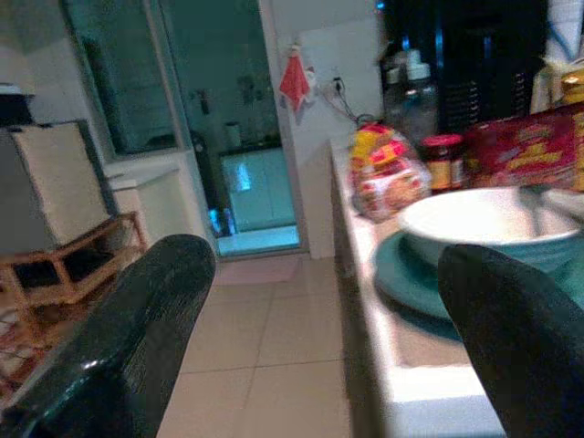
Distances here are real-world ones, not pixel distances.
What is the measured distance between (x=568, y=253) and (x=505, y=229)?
106 mm

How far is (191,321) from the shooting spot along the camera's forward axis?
8.6 centimetres

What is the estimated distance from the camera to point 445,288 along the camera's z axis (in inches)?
3.90

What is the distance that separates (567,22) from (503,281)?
35.45 inches

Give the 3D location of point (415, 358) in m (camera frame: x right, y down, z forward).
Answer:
(0.093, 0.109, 0.285)

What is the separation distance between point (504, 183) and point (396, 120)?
21.6cm

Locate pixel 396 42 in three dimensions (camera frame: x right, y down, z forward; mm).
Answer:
(205, -354, 749)

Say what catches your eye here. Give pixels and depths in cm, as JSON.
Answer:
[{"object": "bowl", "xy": [484, 224], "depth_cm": 40.3}]

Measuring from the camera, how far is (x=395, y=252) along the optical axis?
0.41 m

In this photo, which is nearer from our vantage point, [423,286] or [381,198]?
[423,286]

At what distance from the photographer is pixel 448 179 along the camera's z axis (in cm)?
63.3

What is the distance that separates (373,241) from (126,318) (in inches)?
19.18

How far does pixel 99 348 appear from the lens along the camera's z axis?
0.184 feet

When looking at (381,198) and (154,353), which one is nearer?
(154,353)

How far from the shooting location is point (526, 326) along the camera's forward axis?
6.8 centimetres

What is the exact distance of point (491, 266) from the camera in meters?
0.08

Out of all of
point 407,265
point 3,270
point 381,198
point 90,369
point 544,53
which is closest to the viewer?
point 90,369

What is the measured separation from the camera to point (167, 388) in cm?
7.4
